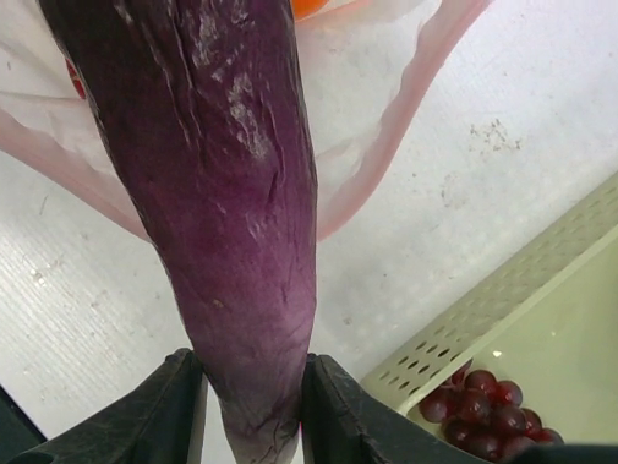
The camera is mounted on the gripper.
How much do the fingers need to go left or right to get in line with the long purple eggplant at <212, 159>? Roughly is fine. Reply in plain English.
The TCP must translate sideways to align with the long purple eggplant at <212, 159>, by 6 millimetres left.
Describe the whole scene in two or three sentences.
A long, wrinkled purple eggplant fills much of the view, with its lower end between two black gripper fingers. Behind it are a pale surface and a translucent pinkish plastic bag or sheet, with a bit of something orange at the top edge. At the lower right, a pale green basket with a perforated side holds a cluster of dark red grapes.
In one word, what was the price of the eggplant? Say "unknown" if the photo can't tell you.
Unknown
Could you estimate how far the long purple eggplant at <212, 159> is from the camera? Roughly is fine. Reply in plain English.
In this image, the depth of the long purple eggplant at <212, 159> is roughly 92 millimetres.
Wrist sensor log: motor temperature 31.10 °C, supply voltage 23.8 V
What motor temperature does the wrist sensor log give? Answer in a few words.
31.10 °C
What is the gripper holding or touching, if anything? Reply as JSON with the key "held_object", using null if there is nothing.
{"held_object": "long purple eggplant"}
